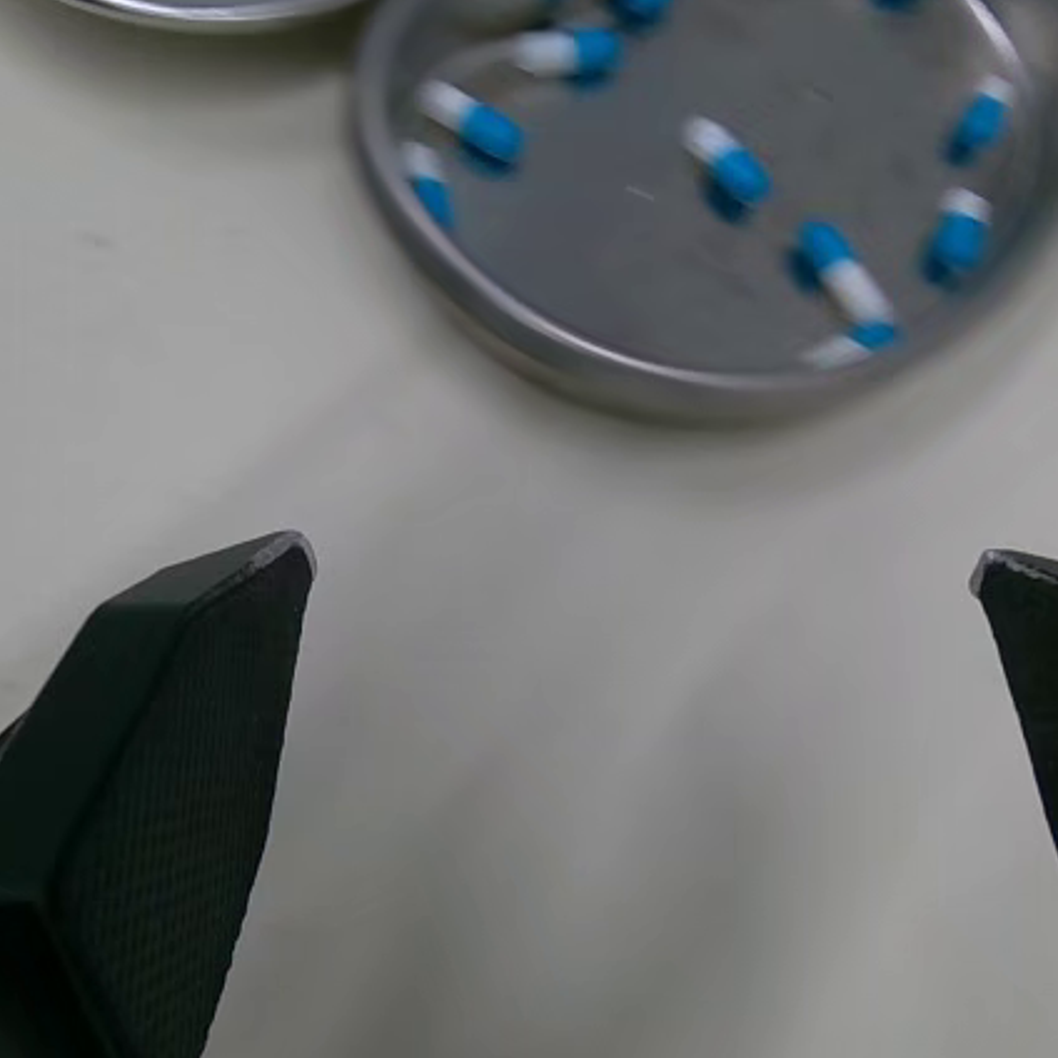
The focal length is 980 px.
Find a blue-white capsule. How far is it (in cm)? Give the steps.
Position in the image: (487, 133)
Edges: (420, 94), (520, 150)
Apparent size = sqrt((520 - 420)^2 + (150 - 94)^2) = 115 px
True size ≈ 2.1 cm
Depth = focal length * true size / apparent size = 980 * 2.1 / 115 = 17.9 cm
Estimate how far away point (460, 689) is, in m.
0.153
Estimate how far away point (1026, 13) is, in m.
0.227
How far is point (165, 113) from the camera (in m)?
0.182
